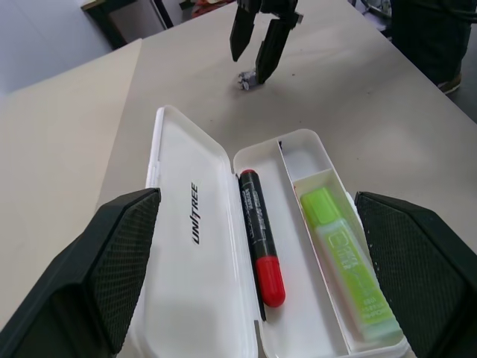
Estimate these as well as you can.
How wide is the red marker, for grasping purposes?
1.8 centimeters

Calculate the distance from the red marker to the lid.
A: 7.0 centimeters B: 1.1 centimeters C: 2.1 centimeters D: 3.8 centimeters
A: 7.0 centimeters

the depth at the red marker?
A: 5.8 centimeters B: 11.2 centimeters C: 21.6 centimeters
C: 21.6 centimeters

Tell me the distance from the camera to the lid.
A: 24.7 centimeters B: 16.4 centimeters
B: 16.4 centimeters

